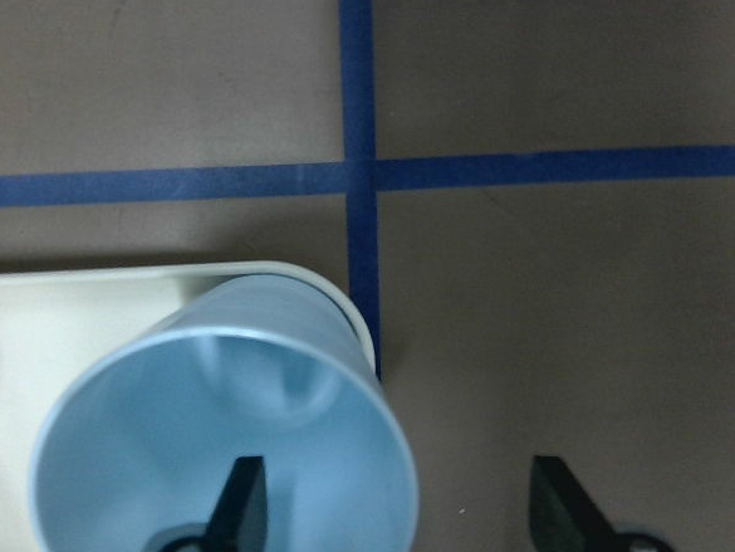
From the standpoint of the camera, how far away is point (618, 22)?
0.582 ft

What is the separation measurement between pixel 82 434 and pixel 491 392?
0.436 ft

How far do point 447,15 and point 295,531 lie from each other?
153mm

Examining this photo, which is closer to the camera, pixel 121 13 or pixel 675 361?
pixel 121 13

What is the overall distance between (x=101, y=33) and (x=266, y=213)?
7.1 centimetres

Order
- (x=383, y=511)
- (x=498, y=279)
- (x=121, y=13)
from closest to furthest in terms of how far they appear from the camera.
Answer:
1. (x=383, y=511)
2. (x=121, y=13)
3. (x=498, y=279)

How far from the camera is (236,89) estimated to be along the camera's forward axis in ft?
0.578

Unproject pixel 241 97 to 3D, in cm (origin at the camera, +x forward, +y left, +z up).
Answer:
(17.7, 3.8, 5.4)

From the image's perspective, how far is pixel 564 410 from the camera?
210mm

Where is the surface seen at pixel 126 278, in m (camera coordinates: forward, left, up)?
(0.181, 0.075, -0.001)

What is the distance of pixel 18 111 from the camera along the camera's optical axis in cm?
17.4

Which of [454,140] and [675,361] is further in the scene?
[675,361]

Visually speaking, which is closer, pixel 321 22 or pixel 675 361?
pixel 321 22

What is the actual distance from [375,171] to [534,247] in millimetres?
59

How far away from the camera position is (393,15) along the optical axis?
0.173m

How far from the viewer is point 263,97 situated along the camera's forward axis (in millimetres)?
177

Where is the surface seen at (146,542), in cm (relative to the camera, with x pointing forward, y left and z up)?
(14.1, 5.4, -6.5)

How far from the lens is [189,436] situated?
0.176 m

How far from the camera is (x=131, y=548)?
13.7 centimetres

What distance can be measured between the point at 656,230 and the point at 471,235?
6.2 cm

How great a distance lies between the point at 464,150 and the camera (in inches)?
7.28

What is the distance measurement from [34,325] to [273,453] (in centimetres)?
8.9

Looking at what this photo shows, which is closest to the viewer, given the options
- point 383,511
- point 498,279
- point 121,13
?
point 383,511
